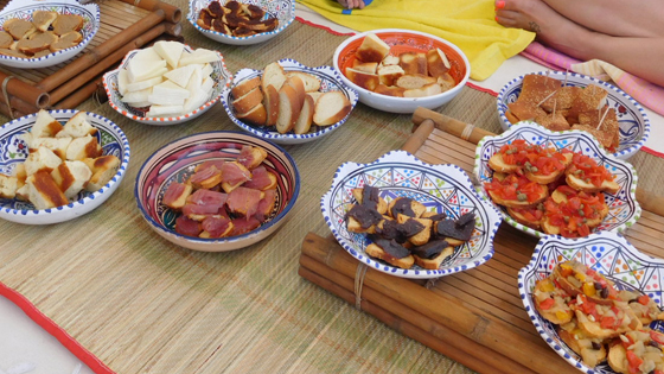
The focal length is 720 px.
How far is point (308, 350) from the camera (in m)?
0.759
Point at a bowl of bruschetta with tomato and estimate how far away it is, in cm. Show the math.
Position in the image: (556, 182)
Endpoints: (476, 158), (640, 207)
Span in the image = √((640 − 476)² + (207 − 158)²) = 171 px
Actual span ≈ 19.6 cm
Distance = focal length × actual span ÷ span in the image = 720 × 19.6 ÷ 171 = 82.5 cm
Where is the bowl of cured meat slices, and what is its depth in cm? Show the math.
Position in the image: (217, 190)
Endpoints: (135, 197), (300, 184)
Span in the image = √((300 − 135)² + (197 − 184)²) = 166 px
Actual span ≈ 19.7 cm
Distance = focal length × actual span ÷ span in the image = 720 × 19.7 ÷ 166 = 85.4 cm
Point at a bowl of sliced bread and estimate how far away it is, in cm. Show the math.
Position in the image: (410, 217)
Endpoints: (323, 196), (493, 236)
Span in the image = √((493 − 323)² + (236 − 196)²) = 175 px
Actual span ≈ 18.9 cm
Distance = focal length × actual span ÷ span in the image = 720 × 18.9 ÷ 175 = 77.8 cm
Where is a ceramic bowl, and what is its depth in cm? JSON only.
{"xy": [646, 281], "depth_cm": 73.0}
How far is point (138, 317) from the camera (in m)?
0.788
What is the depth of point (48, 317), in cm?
78.4
